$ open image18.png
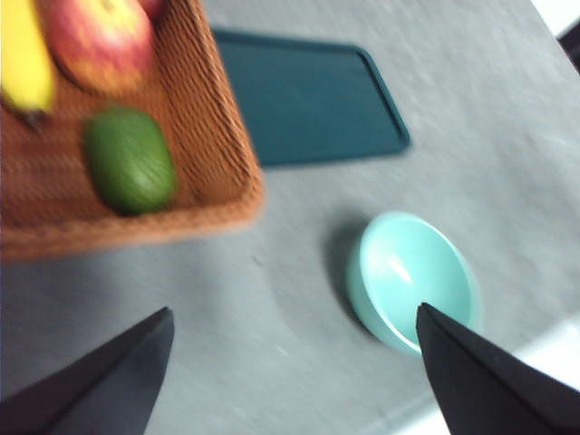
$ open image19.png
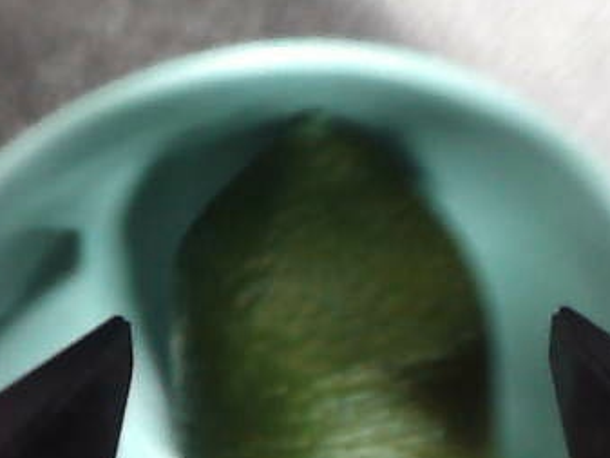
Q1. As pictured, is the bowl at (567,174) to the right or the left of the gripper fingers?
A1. right

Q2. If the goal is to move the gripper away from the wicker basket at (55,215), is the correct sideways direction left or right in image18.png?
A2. right

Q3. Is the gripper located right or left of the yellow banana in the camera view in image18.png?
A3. right

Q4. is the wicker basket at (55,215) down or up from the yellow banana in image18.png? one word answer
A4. down

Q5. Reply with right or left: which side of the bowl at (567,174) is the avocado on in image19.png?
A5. left

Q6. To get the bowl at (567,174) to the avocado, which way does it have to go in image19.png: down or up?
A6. down

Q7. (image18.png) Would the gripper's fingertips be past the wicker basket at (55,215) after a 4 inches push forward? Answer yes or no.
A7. No.

